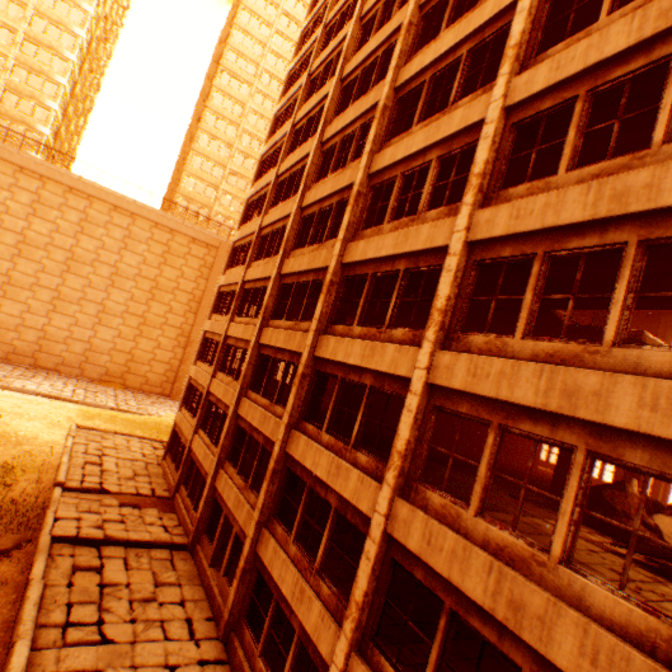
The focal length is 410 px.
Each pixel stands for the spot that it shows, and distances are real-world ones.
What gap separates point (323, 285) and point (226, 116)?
51059 mm

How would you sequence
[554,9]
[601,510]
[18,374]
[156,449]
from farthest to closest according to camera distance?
1. [18,374]
2. [156,449]
3. [601,510]
4. [554,9]

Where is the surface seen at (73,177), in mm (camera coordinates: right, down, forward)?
(-25142, -15134, 37562)

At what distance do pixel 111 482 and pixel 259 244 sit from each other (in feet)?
46.9

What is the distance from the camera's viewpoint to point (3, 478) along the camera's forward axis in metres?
17.1

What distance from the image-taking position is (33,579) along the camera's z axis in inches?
444

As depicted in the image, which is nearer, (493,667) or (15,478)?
(493,667)

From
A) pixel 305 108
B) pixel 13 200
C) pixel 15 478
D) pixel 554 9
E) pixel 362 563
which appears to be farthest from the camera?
pixel 13 200

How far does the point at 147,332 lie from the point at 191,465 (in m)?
25.8

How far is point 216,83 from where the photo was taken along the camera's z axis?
52614 millimetres

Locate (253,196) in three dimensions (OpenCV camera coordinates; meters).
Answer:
(-5.32, -8.88, 25.66)

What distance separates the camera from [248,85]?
180ft

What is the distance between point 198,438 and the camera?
19.8m

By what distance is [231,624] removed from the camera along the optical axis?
11.8 meters

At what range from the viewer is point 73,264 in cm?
3810

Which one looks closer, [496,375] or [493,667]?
[496,375]

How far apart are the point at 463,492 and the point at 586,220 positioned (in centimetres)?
748

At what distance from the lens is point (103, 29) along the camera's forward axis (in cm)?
5397

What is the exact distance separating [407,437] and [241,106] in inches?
2316

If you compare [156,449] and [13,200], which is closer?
[156,449]

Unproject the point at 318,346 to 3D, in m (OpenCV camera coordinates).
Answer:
(-0.58, 0.31, 12.45)

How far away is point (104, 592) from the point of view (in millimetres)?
12007

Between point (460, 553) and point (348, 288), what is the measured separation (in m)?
8.33
